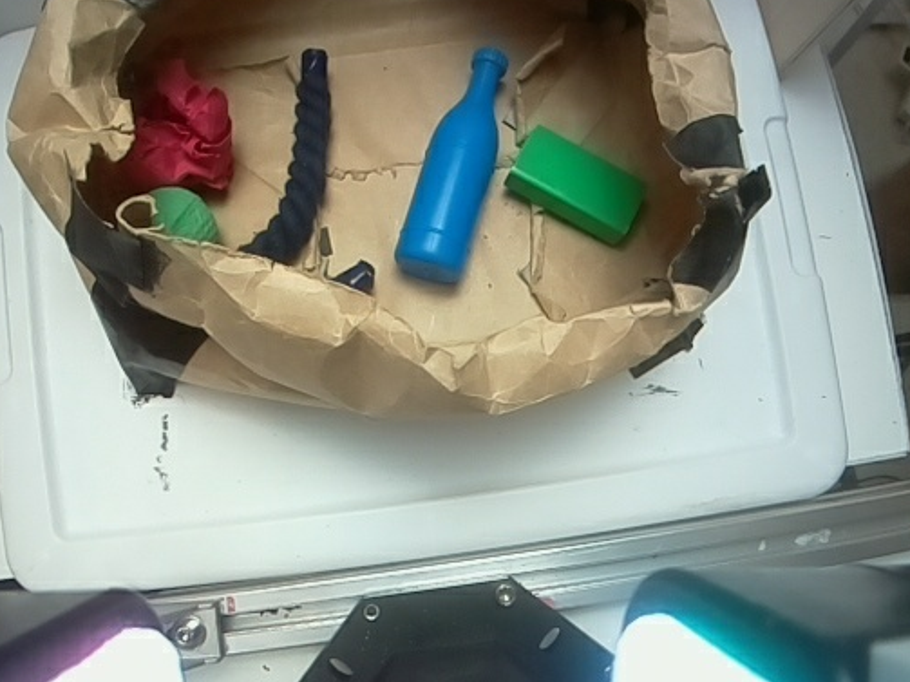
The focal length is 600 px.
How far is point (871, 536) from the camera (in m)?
0.28
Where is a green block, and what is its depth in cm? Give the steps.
Pixel: (576, 183)
Edge pixels: (517, 155), (635, 218)
Apparent size = sqrt((635 - 517)^2 + (218 - 155)^2) = 134 px
Actual size ≈ 6.2 cm
Depth = focal length * actual size / apparent size = 600 * 6.2 / 134 = 27.8 cm
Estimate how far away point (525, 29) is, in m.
0.29
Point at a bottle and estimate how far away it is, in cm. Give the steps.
Pixel: (449, 172)
Edge pixels: (423, 281), (494, 49)
Apparent size = sqrt((494 - 423)^2 + (281 - 49)^2) = 243 px
Actual size ≈ 11.4 cm
Depth = focal length * actual size / apparent size = 600 * 11.4 / 243 = 28.1 cm
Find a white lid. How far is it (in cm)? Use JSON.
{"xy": [427, 480], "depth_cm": 27.9}
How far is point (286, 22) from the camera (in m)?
0.29
